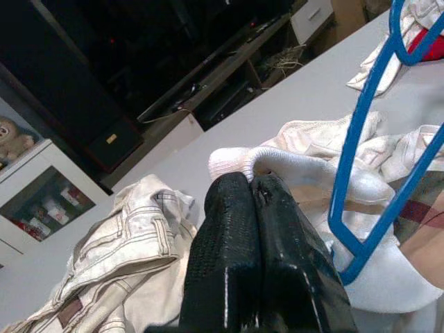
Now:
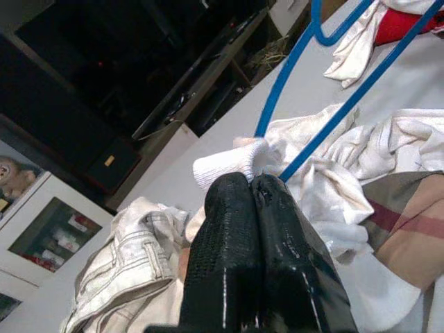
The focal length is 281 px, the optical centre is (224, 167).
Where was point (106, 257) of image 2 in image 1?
[111, 228]
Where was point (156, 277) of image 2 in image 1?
[162, 254]
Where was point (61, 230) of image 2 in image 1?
[52, 201]
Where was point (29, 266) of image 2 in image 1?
[15, 231]
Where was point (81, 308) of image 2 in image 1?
[80, 274]
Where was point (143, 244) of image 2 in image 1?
[152, 219]
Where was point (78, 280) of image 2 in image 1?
[78, 247]
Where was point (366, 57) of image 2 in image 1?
[394, 73]
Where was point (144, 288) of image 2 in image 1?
[148, 262]
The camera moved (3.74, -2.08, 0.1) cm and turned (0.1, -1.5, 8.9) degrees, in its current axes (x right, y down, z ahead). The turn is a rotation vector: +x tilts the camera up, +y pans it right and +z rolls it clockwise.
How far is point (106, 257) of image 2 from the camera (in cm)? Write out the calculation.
Same point in image 1: (111, 228)
Lens distortion: small
With the camera's turn undone = (111, 228) rotated by (-0.1, 1.5, -8.9) degrees = (130, 244)
Disparity in x = 130 - 106 = 24 px
Pixels from centre = 130 - 224 = -94 px
Depth = (focal length * move right - pixels from centre * move ahead) / disparity = (281 * 3.74 - (-94) * 0.1) / 24 = (1050.94 - (-9.4)) / 24 = 1060.34 / 24 = 44.2 cm
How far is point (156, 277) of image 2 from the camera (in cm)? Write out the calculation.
Same point in image 1: (162, 254)
Lens distortion: small
With the camera's turn undone = (162, 254) rotated by (-0.1, 1.5, -8.9) degrees = (184, 262)
Disparity in x = 184 - 156 = 28 px
Pixels from centre = 184 - 224 = -40 px
Depth = (focal length * move right - pixels from centre * move ahead) / disparity = (281 * 3.74 - (-40) * 0.1) / 28 = (1050.94 - (-4)) / 28 = 1054.94 / 28 = 37.7 cm
